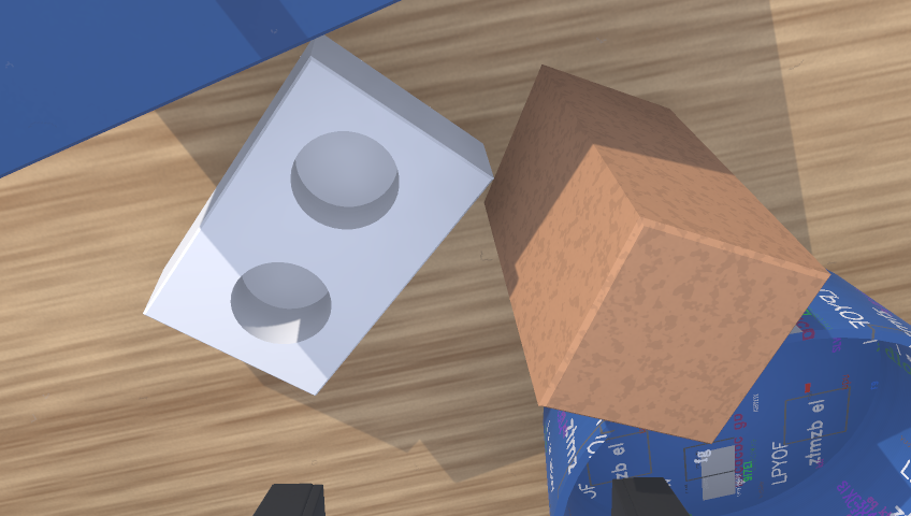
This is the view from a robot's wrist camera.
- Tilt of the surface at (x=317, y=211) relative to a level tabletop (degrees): 90
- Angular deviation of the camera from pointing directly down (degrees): 31
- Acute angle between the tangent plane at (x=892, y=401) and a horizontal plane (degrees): 82
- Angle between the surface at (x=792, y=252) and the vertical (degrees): 0
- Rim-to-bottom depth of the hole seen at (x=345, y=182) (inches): 0.4
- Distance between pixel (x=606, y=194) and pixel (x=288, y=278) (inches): 3.6
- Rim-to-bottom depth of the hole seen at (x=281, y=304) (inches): 0.6
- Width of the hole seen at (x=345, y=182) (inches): 0.9
